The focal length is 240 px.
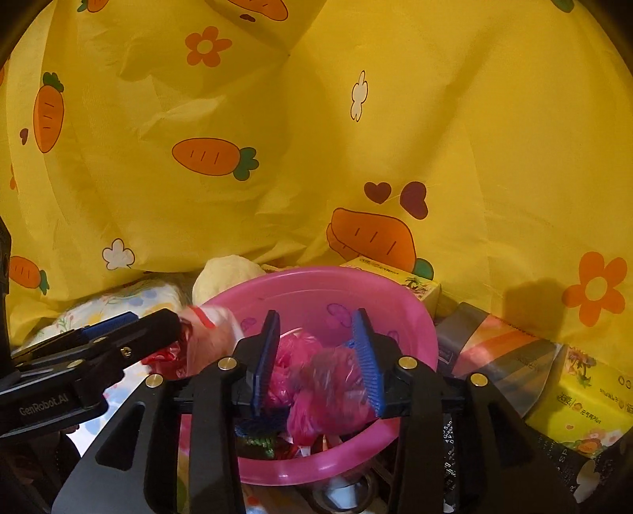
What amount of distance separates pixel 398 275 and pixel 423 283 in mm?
40

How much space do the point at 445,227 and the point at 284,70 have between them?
0.391m

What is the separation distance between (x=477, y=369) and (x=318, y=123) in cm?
40.9

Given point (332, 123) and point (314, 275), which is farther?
point (332, 123)

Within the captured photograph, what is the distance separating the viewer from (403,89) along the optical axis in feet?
0.681

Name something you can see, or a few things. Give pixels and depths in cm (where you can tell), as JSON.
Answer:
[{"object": "pink plastic basin", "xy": [317, 273], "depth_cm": 28.6}, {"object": "grey packet", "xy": [510, 356], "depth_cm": 17.4}, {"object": "blurred pink plastic bag", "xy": [328, 392]}]

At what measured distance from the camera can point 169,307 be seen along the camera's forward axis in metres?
0.348

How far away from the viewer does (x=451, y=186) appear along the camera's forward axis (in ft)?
0.772

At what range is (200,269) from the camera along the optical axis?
0.454 meters

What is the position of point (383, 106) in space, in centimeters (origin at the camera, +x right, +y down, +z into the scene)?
(8.1, -17.8, 23.6)

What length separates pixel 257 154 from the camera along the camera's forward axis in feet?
1.417

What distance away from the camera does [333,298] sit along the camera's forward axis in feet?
0.945

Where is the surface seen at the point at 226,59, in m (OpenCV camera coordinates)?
(-0.156, -0.353, 0.304)

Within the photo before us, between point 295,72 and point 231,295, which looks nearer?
point 231,295

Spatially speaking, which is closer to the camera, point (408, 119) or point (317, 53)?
point (408, 119)

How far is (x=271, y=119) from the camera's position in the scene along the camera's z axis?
402 mm

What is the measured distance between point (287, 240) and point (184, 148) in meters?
0.292

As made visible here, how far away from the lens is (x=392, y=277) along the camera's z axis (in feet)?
1.097
